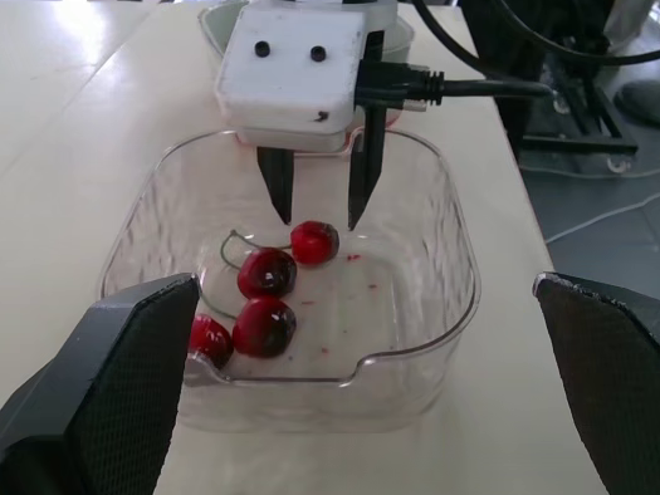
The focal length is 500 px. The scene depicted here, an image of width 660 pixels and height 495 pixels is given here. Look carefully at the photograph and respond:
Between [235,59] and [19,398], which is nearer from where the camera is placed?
[19,398]

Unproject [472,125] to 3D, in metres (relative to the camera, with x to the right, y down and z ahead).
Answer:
(0.120, -0.104, 0.420)

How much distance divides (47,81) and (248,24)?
42.4cm

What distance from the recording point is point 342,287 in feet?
0.941

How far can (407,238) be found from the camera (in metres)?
0.315

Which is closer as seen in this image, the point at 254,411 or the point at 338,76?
the point at 338,76

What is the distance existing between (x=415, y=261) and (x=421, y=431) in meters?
0.108

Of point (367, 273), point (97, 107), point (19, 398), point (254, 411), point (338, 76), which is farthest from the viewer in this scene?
point (97, 107)

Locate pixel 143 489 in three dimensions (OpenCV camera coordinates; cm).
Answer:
(-2.7, 3.6, 7.1)

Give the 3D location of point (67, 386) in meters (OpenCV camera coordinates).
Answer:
(-0.032, 0.017, 0.060)

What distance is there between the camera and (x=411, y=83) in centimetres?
16.7

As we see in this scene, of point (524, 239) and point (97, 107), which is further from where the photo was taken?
point (97, 107)

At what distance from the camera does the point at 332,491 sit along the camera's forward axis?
205mm

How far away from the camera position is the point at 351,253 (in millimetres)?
306

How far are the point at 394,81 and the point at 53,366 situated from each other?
13.9 cm

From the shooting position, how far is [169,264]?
29.2 cm

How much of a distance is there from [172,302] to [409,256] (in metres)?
0.231

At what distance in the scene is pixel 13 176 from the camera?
1.228 ft

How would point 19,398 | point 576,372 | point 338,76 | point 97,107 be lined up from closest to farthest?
point 19,398 → point 576,372 → point 338,76 → point 97,107

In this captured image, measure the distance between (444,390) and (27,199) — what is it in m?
0.315

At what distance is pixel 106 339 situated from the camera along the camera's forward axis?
0.219 feet

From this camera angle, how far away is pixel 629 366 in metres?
0.072

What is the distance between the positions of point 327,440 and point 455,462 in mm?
57
